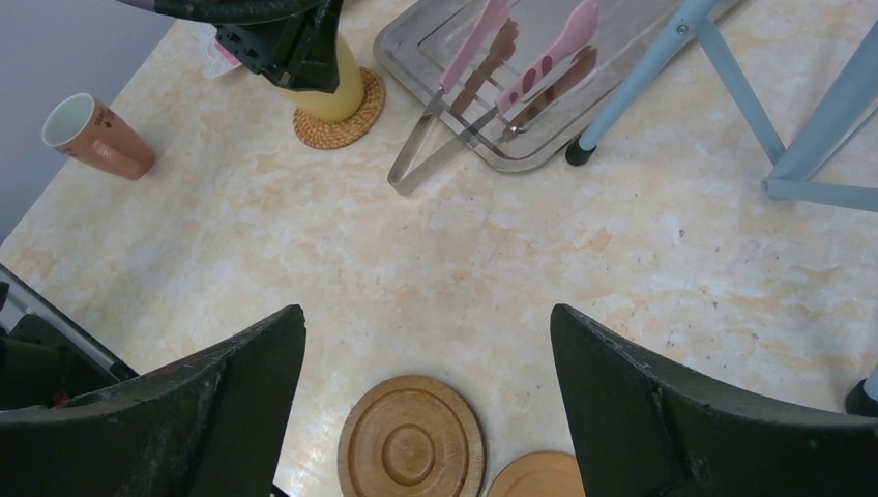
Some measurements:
How broad is the pinkish-brown cup?
A. 9.8 centimeters
B. 15.0 centimeters
C. 6.4 centimeters
Answer:
C
The pinkish-brown cup is how far from the camera?
A. 9.8 centimeters
B. 16.5 centimeters
C. 27.8 centimeters
D. 46.9 centimeters
Answer:
D
